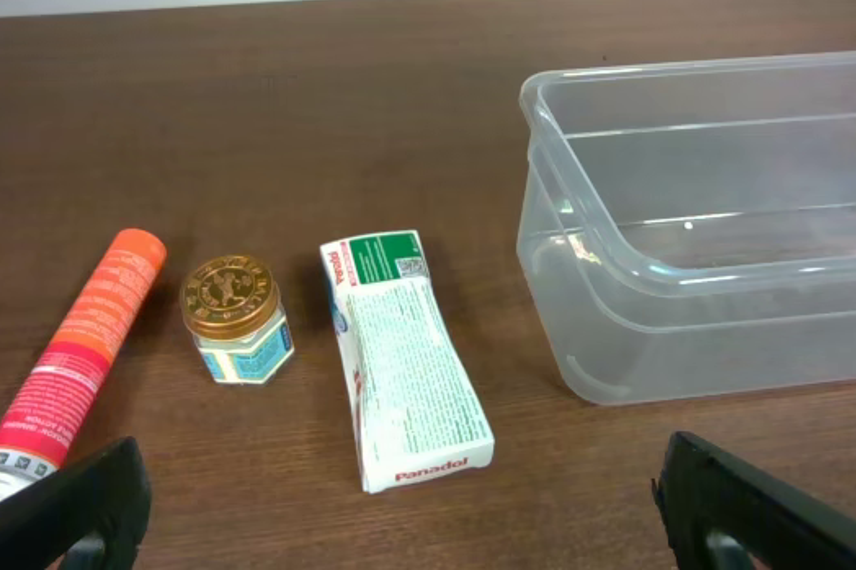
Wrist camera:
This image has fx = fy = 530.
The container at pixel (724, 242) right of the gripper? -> Yes.
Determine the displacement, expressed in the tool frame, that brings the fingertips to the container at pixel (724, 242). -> Right 7.4 in, down 1.8 in and forward 8.6 in.
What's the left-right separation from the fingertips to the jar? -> Left 2.8 in.
